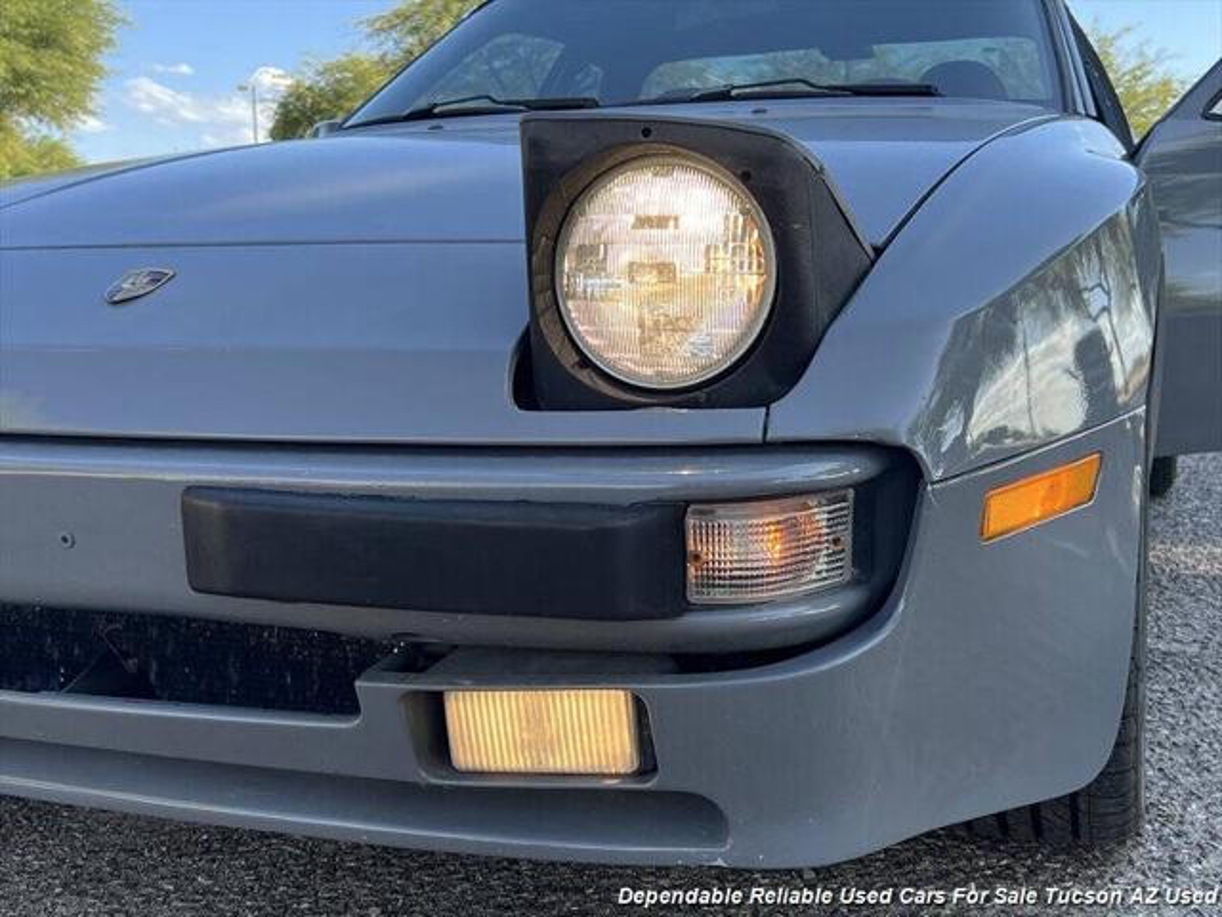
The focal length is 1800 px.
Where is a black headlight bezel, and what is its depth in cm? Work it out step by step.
Pixel: (781, 201)
Edges: (529, 232), (862, 274)
Size in pixels = sqrt((862 - 529)**2 + (274 - 232)**2) = 336 px
Actual size ~ 27.0 cm
Distance from the camera = focal length * actual size / size in pixels = 1800 * 27.0 / 336 = 144.6 cm
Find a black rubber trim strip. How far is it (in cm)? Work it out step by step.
Pixel: (438, 553)
Edges: (186, 541), (682, 568)
Size in pixels = sqrt((682 - 186)**2 + (568 - 541)**2) = 497 px
Actual size ~ 40.4 cm
Distance from the camera = focal length * actual size / size in pixels = 1800 * 40.4 / 497 = 146.3 cm
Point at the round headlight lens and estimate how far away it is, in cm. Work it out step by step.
Pixel: (665, 272)
Edges: (655, 388), (674, 157)
Size in pixels = sqrt((674 - 655)**2 + (388 - 157)**2) = 232 px
Actual size ~ 18.9 cm
Distance from the camera = focal length * actual size / size in pixels = 1800 * 18.9 / 232 = 146.6 cm
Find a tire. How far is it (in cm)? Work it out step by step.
Pixel: (1104, 791)
Edges: (1054, 845), (1142, 512)
Size in pixels = sqrt((1142 - 1054)**2 + (845 - 512)**2) = 344 px
Actual size ~ 34.9 cm
Distance from the camera = focal length * actual size / size in pixels = 1800 * 34.9 / 344 = 182.6 cm
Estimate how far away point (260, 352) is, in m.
1.576
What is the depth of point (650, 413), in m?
1.461
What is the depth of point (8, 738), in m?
1.716
